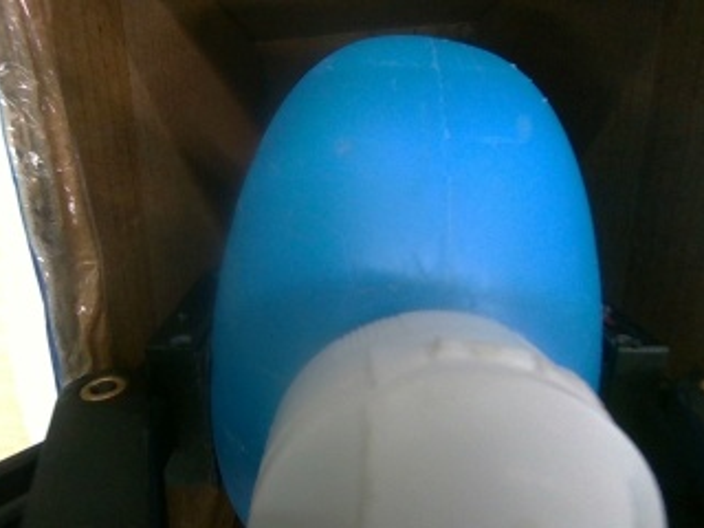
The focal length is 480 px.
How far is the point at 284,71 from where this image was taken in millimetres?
211

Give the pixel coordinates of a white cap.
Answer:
(458,430)

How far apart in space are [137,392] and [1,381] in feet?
0.848

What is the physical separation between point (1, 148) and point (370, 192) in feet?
0.790

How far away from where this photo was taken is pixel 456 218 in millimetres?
71

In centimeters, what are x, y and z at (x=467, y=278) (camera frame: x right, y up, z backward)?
(1.7, -0.2, -7.1)

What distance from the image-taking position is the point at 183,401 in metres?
0.076

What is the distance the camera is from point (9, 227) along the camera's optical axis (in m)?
0.237

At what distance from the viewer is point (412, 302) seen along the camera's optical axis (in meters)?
0.070

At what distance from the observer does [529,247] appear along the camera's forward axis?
74 millimetres

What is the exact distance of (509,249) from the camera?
2.87 inches

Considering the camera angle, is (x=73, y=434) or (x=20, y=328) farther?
(x=20, y=328)

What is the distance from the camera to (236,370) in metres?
0.076

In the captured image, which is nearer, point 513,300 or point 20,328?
point 513,300

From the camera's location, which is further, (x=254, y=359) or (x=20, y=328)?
(x=20, y=328)

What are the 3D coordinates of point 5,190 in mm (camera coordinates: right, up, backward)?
(-175, 37, -233)

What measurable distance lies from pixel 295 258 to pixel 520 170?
0.121 ft

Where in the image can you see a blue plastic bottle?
(412, 207)
